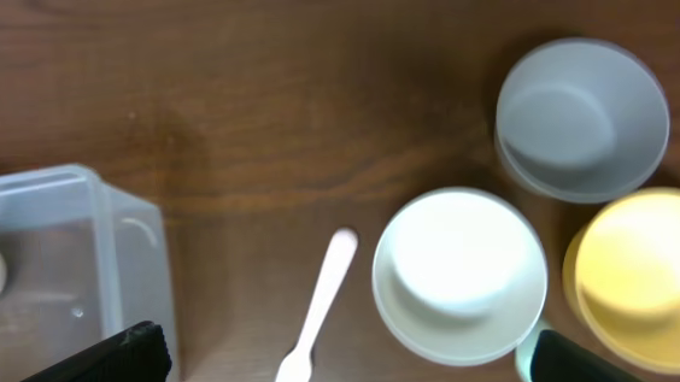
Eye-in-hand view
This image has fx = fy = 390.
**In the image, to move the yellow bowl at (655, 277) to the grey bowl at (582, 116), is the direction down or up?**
up

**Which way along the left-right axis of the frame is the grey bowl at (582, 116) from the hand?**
right

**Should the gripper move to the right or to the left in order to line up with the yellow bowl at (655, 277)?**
right

